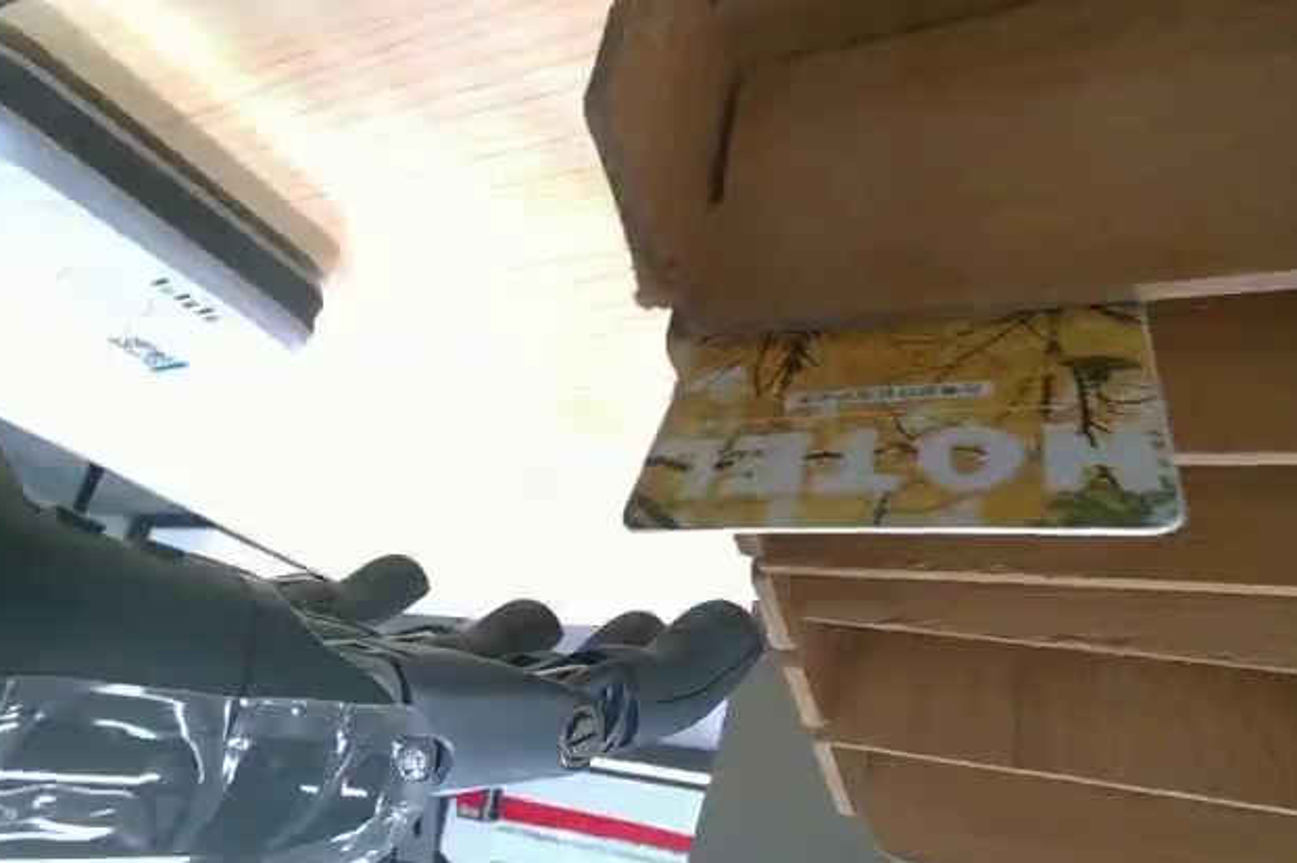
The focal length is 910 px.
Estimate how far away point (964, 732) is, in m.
0.171
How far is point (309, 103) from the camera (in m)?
0.228
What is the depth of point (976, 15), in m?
0.133
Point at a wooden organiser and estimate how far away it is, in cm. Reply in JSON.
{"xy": [1077, 151], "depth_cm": 11.2}
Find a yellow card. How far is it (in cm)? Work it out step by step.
Pixel: (910, 422)
Opposite edges: (664, 418), (1166, 418)
Apparent size = 1166 - 664 = 502 px
Actual size ≈ 5.4 cm
Depth = focal length * actual size / apparent size = 910 * 5.4 / 502 = 9.8 cm
